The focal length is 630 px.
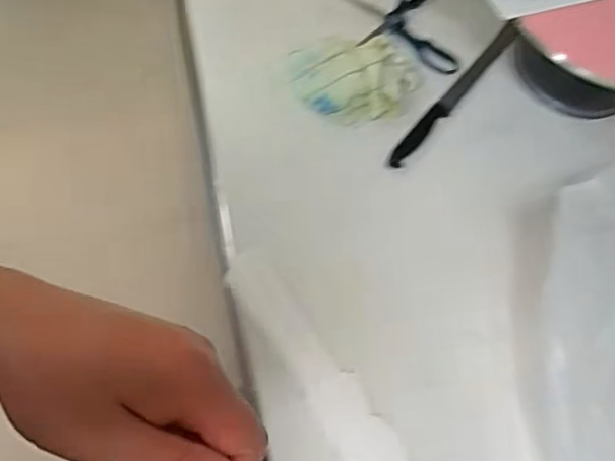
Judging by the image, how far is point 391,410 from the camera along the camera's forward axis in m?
0.689

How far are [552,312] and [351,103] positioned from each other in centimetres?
33.6

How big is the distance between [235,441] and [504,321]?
1.497ft

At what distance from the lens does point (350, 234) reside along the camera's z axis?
0.726 meters

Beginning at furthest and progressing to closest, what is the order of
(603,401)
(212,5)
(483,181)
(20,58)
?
1. (20,58)
2. (212,5)
3. (483,181)
4. (603,401)

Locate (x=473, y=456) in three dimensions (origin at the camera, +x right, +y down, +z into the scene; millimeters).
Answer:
(170, 230, 650)

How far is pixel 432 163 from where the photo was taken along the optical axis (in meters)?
0.760

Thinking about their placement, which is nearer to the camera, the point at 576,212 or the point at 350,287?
the point at 576,212

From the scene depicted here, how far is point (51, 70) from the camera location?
202.1cm

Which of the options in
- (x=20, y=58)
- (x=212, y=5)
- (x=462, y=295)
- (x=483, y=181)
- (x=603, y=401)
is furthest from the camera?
(x=20, y=58)

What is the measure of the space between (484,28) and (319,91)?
0.942 ft

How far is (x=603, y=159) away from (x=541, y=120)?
0.095 m

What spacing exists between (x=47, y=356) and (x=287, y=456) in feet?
1.296

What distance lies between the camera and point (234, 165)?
0.770 meters

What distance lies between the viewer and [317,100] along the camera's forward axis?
767mm

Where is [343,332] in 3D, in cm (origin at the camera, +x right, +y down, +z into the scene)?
(4.1, 11.3, 70.7)

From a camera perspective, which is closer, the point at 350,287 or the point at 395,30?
the point at 350,287

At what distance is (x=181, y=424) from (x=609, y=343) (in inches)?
19.01

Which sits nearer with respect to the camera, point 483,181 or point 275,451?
point 275,451

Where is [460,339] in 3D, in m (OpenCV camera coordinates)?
(0.166, 0.117, 0.678)

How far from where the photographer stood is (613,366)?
0.601 meters

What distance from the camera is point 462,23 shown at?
87.4 cm

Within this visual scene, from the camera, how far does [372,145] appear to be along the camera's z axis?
76.3cm
